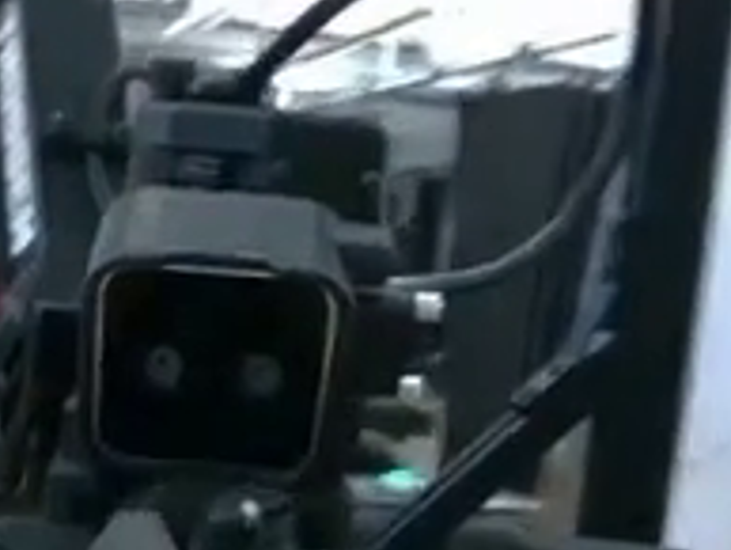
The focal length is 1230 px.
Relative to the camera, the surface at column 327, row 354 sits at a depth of 22.7 cm.
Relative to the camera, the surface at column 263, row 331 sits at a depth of 22.4 cm.
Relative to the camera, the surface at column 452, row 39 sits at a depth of 471.1 cm.
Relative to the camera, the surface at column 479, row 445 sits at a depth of 64.1 cm.
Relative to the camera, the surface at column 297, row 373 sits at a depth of 22.8 cm.
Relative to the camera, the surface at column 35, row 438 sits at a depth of 30.9 cm.
